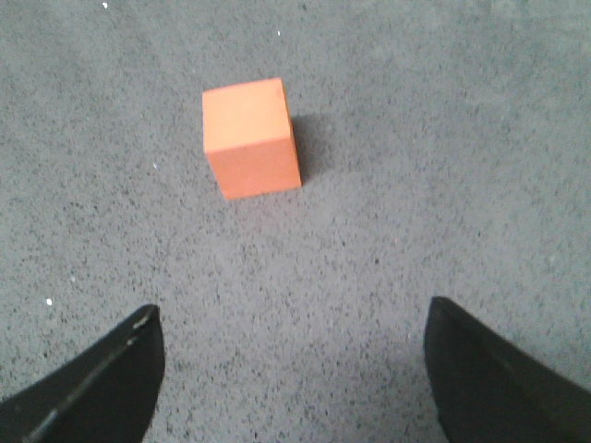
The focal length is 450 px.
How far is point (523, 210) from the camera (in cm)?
32.3
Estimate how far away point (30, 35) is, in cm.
52.4
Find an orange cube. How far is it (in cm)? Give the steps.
Pixel: (249, 145)
Opposite edges: (239, 84), (257, 194)
Size in the image = sqrt((257 - 239)^2 + (194 - 84)^2) = 111 px
Physical size ≈ 8.4 cm
Depth = focal length * physical size / size in the image = 450 * 8.4 / 111 = 34.1 cm
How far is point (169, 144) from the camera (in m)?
0.403
